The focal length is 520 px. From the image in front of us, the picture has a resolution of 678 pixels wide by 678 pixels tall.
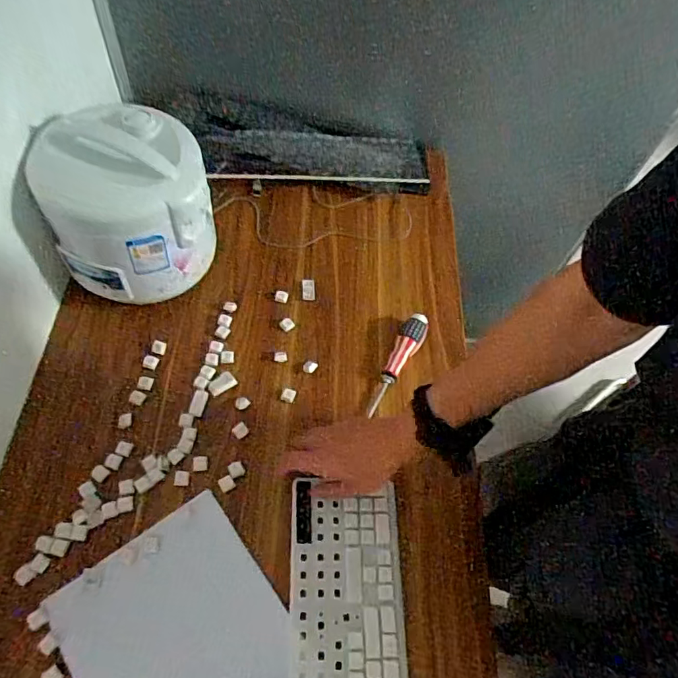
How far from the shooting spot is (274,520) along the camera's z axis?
62.2 centimetres

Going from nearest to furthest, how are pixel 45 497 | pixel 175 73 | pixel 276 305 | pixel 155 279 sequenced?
pixel 45 497 → pixel 155 279 → pixel 276 305 → pixel 175 73

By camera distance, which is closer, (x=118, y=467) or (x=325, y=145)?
(x=118, y=467)

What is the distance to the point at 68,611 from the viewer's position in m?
0.56

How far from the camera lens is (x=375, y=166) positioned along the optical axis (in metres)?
0.96

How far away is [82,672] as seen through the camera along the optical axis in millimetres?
531

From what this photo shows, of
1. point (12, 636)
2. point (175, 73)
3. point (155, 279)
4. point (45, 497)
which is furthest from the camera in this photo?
point (175, 73)

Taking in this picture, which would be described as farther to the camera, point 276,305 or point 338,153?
point 338,153

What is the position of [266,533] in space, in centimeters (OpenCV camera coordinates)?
(-8.7, 23.1, 61.5)

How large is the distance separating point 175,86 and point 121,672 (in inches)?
34.21

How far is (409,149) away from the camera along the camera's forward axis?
0.95m

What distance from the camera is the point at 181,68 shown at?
85.9 cm

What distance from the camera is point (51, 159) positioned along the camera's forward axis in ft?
2.09

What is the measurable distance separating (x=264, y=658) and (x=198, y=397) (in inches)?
12.72

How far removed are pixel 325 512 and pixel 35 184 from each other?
528 mm

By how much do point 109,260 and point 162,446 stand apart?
24.7 centimetres

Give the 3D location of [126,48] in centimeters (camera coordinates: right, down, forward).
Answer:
(-35.1, -48.1, 85.6)

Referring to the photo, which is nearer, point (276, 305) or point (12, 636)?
point (12, 636)

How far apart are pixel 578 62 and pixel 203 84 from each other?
60.7 centimetres

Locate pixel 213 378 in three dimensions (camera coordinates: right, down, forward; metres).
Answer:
(-0.174, 0.055, 0.716)

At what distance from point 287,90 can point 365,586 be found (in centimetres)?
76.7

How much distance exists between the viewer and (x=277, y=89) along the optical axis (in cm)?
87.9

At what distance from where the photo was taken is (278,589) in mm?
584
